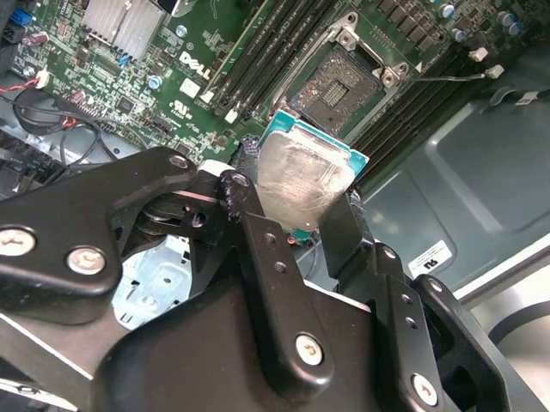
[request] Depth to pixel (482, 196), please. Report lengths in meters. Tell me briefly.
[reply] The depth of pixel (482, 196) is 0.224 meters.
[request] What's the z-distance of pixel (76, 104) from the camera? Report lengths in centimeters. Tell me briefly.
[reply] The distance from the camera to pixel (76, 104) is 27.8 centimeters.
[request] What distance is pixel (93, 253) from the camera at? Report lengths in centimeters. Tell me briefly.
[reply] Pixel (93, 253) lies at roughly 6.4 centimeters from the camera.
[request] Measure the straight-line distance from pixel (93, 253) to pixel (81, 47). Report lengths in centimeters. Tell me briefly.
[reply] From pixel (93, 253) to pixel (81, 47) it is 25.7 centimeters.
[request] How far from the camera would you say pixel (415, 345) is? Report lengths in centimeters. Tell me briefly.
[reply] From where the picture was taken, pixel (415, 345) is about 7.8 centimeters away.
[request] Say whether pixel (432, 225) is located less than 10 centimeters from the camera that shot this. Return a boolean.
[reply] false
